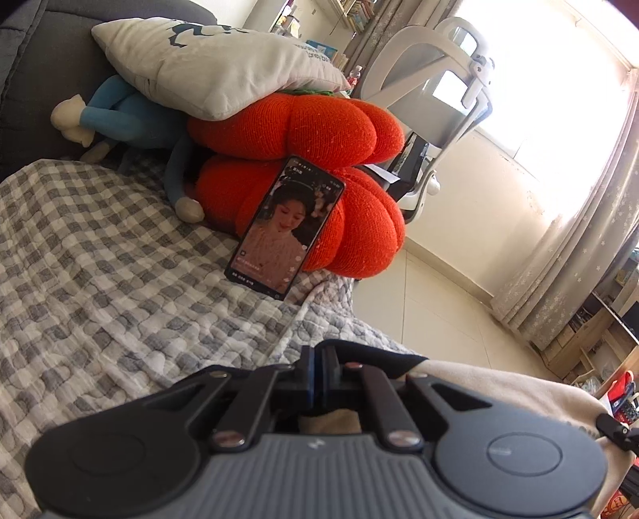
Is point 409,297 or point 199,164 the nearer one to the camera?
point 199,164

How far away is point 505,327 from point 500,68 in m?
1.962

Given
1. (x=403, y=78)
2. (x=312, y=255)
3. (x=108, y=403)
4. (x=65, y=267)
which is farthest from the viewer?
(x=403, y=78)

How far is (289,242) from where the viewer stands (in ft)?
1.089

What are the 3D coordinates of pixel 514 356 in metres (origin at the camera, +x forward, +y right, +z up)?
(1.618, 1.322, -0.501)

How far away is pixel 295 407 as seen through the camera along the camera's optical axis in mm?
92

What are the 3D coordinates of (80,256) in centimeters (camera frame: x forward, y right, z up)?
(22.8, -23.4, 2.4)

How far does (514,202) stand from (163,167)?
2.219 meters

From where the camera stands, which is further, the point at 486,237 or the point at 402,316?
the point at 486,237

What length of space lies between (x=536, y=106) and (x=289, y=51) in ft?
7.161

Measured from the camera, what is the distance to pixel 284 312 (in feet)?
1.017

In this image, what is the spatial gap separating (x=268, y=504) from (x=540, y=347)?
2.624 meters

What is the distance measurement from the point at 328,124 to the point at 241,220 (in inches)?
6.52

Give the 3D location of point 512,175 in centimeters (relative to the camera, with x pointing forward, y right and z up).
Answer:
(172.2, 142.5, 76.5)

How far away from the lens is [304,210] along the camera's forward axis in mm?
330

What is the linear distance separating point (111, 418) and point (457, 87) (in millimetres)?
1019

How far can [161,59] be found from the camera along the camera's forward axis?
0.902 feet

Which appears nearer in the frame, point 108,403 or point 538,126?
point 108,403

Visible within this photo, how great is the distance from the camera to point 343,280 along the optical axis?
0.506 meters

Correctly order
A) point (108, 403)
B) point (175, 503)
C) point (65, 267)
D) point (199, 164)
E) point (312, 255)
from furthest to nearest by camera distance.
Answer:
point (199, 164) > point (312, 255) > point (65, 267) > point (108, 403) > point (175, 503)

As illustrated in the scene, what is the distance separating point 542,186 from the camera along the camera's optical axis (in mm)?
1662

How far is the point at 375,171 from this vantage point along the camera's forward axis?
0.647m

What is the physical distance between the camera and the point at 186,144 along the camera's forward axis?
434mm
